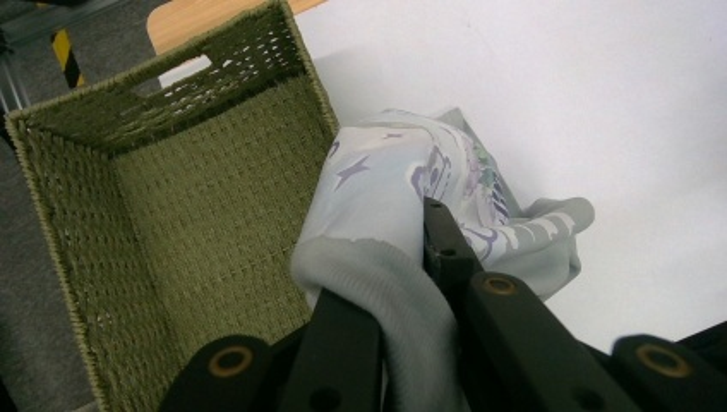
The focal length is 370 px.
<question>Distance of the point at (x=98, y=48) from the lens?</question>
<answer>1.159 metres.</answer>
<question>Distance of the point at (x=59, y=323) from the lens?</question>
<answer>1.099 metres.</answer>
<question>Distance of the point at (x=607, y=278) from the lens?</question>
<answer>0.391 metres.</answer>
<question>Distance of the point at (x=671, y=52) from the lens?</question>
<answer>0.408 metres.</answer>
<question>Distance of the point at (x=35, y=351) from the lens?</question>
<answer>1.093 metres.</answer>
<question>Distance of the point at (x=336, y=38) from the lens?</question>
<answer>0.426 metres.</answer>
